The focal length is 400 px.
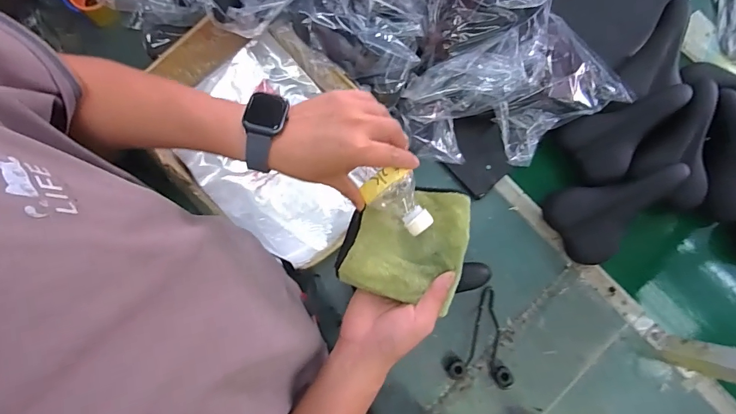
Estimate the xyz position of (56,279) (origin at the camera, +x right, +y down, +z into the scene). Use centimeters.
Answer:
(-15.7, 3.7, 20.0)

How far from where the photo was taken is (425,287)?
0.454 meters

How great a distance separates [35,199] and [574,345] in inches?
33.96

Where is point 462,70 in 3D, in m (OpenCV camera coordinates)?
(0.167, -0.241, 0.704)

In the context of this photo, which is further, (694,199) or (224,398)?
(694,199)

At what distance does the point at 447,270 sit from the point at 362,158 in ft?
0.553

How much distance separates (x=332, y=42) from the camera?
60.7 cm

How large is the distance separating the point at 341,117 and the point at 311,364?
0.289 metres

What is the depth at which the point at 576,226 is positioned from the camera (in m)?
0.775

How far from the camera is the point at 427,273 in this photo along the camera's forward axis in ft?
1.512

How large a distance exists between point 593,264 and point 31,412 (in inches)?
35.19

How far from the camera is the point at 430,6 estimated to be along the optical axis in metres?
0.718

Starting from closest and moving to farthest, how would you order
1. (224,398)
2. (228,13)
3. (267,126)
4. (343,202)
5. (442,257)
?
(224,398), (267,126), (442,257), (228,13), (343,202)

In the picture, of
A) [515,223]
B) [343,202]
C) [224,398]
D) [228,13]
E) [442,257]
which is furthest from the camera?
[515,223]

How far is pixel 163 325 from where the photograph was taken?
244 mm

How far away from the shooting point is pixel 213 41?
75.4 centimetres

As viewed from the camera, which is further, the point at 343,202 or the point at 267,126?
the point at 343,202

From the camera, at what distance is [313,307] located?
1.927 ft

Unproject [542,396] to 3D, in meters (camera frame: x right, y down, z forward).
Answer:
(0.340, 0.370, 0.785)

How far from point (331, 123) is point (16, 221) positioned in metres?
0.248

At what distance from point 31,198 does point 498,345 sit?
31.50 inches

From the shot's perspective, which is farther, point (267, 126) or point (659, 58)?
point (659, 58)

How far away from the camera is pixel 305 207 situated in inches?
30.47
